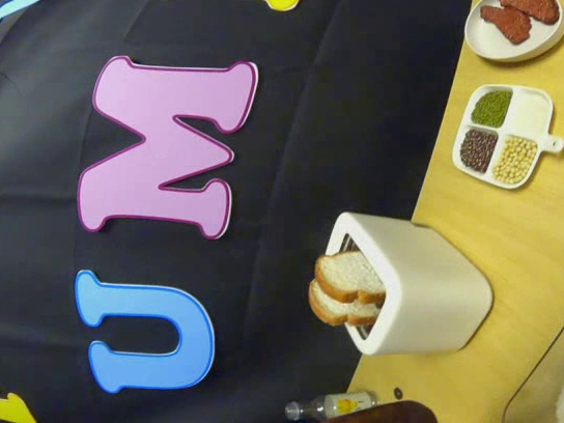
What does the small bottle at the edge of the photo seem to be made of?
It seems to be made of clear glass or plastic.
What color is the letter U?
Blue
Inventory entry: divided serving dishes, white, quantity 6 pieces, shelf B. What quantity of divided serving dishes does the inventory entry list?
The entry lists 6 pieces.
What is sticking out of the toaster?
Slices of bread
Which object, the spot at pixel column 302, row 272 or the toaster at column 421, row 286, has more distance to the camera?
the spot at pixel column 302, row 272
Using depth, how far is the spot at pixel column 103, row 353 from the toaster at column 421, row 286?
66.5 centimetres
